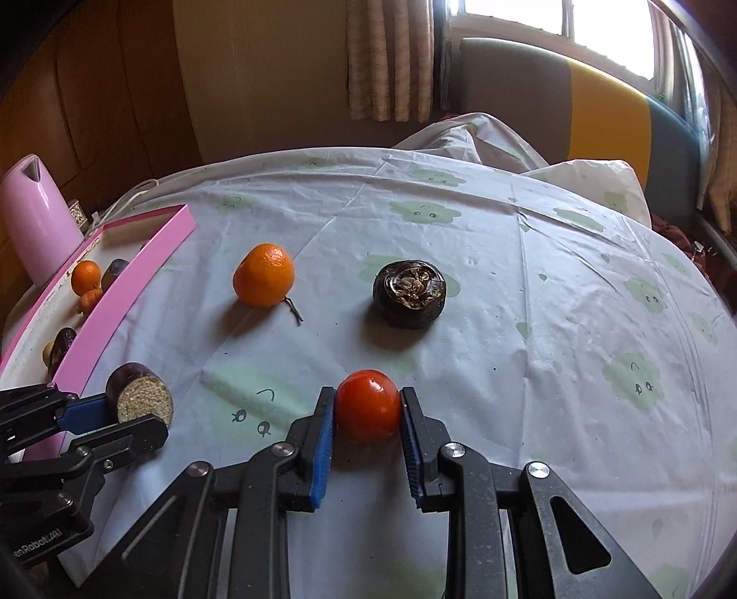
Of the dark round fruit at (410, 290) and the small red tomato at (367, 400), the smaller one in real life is the small red tomato.
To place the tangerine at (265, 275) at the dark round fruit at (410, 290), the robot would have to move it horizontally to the right in the image.
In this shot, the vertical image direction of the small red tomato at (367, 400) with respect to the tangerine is down.
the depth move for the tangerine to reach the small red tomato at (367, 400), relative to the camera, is closer
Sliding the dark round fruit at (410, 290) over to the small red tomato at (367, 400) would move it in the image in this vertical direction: down.
